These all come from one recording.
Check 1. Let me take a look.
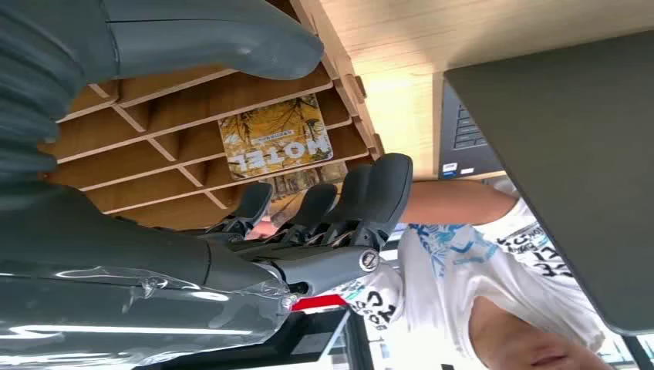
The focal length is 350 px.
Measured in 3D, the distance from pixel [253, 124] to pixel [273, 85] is 3 cm.
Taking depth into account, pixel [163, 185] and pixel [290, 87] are 13 cm apart.
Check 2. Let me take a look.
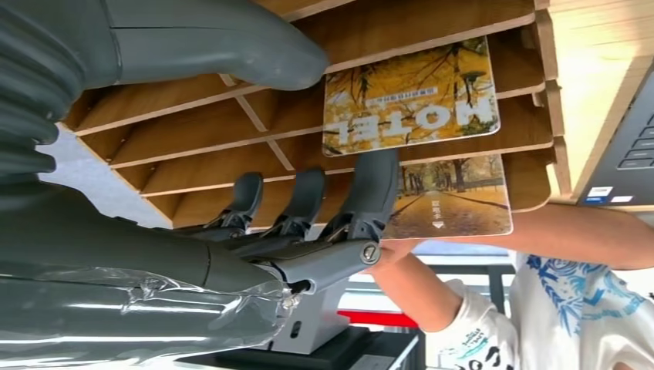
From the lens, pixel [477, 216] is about 16 cm away.
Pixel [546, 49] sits 11 cm from the camera.
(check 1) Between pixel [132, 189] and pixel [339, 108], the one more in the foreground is pixel [339, 108].
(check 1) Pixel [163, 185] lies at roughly 26 cm from the camera.
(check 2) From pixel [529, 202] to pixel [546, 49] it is 7 cm.
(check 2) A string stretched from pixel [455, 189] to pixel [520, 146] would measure 3 cm.
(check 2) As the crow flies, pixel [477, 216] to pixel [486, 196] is 1 cm.
